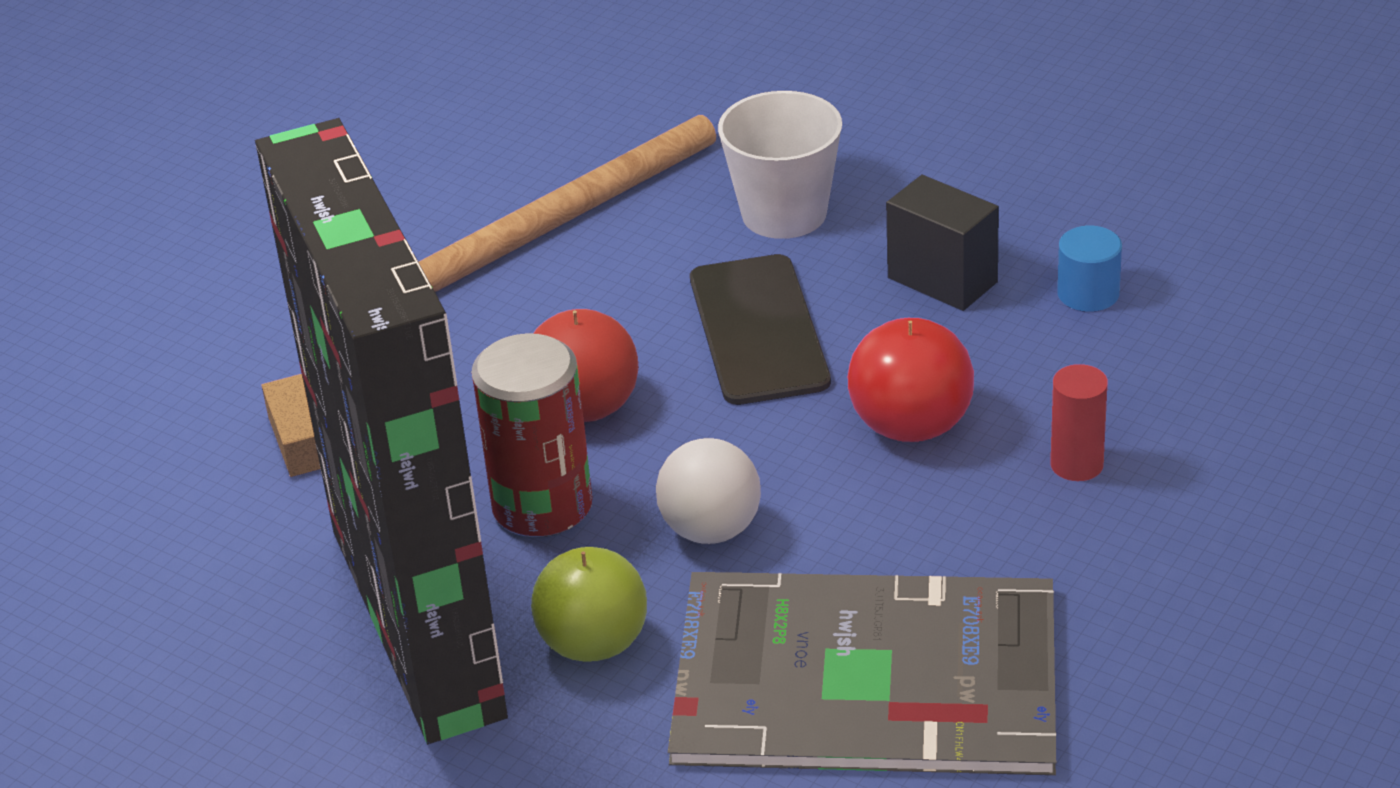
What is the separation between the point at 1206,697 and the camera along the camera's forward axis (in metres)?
1.57

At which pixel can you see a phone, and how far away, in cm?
(759, 329), 185.1 cm

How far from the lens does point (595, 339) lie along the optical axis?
1.76m

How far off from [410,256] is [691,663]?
12.89 inches

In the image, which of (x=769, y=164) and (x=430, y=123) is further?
(x=430, y=123)

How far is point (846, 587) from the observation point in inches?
64.64

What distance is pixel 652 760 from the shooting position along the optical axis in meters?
1.55

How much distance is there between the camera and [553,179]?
2.02 metres

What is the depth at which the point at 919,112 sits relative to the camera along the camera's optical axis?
2.06 metres

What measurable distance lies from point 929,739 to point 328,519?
0.44m

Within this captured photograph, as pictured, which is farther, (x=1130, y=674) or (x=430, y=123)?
(x=430, y=123)

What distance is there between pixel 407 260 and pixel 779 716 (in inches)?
14.08

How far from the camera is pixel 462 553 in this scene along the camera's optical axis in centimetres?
149.5

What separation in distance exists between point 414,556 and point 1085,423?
46.1 cm

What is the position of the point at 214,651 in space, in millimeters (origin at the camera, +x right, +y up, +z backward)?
(-302, -160, -1647)

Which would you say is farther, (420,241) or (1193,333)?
(420,241)

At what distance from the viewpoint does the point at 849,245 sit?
6.345ft

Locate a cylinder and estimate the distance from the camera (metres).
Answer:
(1078, 422), 1.690 metres

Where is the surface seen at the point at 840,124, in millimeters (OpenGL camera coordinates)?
(102, 195, -1915)
